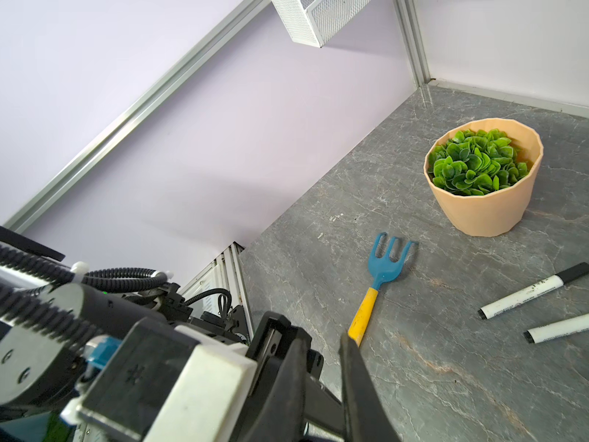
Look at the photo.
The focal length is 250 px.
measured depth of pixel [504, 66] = 0.46 meters
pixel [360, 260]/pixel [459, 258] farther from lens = Pixel [360, 260]
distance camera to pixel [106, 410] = 0.09 meters
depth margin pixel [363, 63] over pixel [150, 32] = 0.13 meters
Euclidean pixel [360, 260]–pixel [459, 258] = 0.17 meters
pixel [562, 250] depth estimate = 0.29 meters
